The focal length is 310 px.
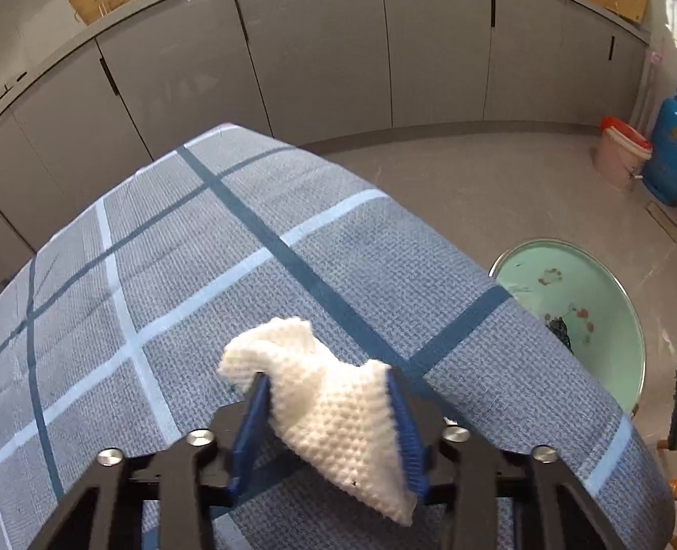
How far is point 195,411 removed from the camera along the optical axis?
13.0 centimetres

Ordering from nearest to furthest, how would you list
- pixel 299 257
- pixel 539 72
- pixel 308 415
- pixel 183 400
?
pixel 308 415 → pixel 183 400 → pixel 299 257 → pixel 539 72

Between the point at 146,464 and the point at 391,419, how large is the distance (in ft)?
0.262

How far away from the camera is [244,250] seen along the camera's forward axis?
0.617 feet

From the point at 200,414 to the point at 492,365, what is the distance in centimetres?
14.0

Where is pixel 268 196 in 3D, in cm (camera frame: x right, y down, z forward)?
(-5.0, -5.7, 21.8)

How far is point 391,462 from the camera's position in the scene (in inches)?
3.64

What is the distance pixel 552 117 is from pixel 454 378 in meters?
1.599

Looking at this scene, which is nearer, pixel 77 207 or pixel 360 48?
pixel 360 48

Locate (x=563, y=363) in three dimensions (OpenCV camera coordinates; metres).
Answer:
(0.114, 0.042, 0.124)

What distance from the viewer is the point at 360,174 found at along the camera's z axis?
1.040m

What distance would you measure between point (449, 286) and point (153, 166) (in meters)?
0.307

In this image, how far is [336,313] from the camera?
155 millimetres

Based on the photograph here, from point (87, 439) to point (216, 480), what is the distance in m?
0.139

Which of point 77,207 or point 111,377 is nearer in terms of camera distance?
point 111,377

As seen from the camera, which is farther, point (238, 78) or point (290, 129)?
point (290, 129)

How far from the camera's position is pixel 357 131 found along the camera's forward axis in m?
1.060

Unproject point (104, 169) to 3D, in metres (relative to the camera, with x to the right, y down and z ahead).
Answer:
(-0.838, -0.407, 0.860)

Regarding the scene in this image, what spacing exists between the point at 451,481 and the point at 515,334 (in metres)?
0.100

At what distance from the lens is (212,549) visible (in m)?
0.040

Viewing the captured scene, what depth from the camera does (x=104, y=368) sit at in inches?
5.81

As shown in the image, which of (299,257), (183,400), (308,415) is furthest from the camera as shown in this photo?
(299,257)

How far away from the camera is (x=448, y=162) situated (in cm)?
105.1
